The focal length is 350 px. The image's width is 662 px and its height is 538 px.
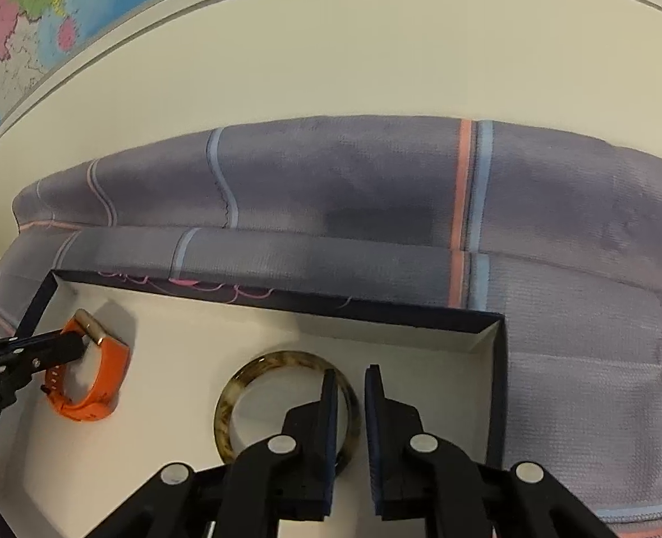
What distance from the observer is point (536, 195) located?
0.17 metres

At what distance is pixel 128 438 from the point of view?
0.14 m

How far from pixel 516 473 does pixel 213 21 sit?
0.25 metres

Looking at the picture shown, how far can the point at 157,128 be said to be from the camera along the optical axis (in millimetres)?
241

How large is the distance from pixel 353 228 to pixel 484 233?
3.34 inches

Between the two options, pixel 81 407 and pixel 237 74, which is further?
pixel 237 74

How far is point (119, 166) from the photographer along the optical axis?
261mm

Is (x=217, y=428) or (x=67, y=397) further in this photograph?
(x=67, y=397)

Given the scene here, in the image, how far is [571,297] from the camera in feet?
0.43

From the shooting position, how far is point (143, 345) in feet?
0.56

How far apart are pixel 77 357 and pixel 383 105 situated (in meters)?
0.24

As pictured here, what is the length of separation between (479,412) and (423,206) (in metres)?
0.13

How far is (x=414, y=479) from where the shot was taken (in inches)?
2.52

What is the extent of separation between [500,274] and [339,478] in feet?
0.38

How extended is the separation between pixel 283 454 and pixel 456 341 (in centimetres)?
8.4

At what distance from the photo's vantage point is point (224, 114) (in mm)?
218

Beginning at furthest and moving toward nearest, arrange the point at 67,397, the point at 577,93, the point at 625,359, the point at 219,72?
the point at 219,72 > the point at 67,397 > the point at 577,93 > the point at 625,359

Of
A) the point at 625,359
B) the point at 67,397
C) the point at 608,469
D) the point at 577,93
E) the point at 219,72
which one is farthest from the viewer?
the point at 219,72

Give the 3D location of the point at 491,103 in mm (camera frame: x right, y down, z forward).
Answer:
(86, -93, 159)

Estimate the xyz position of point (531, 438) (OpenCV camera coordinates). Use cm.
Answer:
(7.7, 6.4, 10.4)

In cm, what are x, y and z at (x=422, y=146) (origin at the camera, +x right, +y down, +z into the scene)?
(4.9, -6.7, 17.5)

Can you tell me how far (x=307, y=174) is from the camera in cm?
20.9
